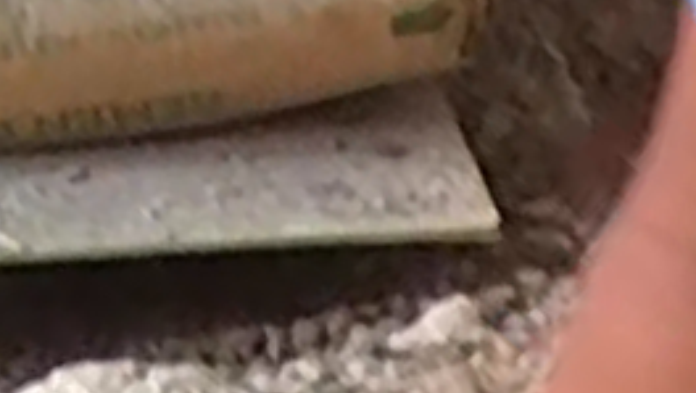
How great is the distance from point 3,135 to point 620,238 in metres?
0.67

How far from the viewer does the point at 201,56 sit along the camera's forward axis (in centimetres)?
92.4

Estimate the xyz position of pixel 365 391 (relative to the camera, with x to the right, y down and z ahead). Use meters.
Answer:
(0.008, 0.092, 0.812)

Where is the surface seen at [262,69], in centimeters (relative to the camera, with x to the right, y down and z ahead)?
(-4.7, -7.0, 93.5)

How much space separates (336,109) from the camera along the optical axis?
1.01m

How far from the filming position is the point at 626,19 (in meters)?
1.31

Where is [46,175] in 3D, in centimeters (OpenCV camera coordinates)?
(-16.6, -1.1, 93.2)

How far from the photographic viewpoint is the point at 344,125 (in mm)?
1000

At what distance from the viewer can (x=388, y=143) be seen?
99.6 centimetres

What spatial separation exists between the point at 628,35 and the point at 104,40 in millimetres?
530

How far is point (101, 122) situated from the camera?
3.115 feet

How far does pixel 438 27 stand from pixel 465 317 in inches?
6.45

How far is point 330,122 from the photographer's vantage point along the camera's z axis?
99.9 centimetres

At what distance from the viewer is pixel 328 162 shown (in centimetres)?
97.2

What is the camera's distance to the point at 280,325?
3.056 feet
